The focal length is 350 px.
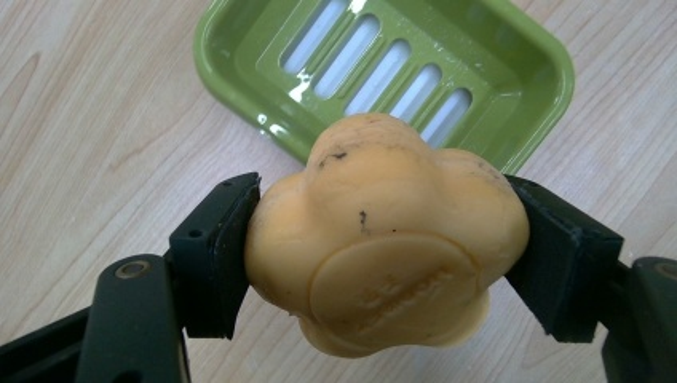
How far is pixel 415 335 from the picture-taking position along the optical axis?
7.3cm

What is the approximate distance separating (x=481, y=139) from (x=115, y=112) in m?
0.172

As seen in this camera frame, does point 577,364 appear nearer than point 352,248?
No

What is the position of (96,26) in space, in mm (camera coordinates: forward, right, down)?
(165, -116, -79)

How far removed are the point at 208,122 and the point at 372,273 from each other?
5.27 inches

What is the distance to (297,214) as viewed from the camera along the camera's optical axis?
0.066 m

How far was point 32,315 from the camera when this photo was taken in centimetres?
17.8

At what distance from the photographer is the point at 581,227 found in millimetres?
62

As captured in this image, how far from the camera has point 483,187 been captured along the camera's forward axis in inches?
2.66

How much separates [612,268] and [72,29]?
0.225 m

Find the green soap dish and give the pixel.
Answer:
(550,82)

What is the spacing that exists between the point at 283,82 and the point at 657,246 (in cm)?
19.7

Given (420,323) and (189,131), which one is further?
(189,131)

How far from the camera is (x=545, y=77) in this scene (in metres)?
0.134

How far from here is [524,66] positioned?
0.138 m

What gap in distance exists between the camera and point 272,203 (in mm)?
72

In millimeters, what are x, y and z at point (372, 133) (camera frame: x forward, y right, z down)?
(66, 6, -11)

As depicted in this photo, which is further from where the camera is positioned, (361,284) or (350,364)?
(350,364)
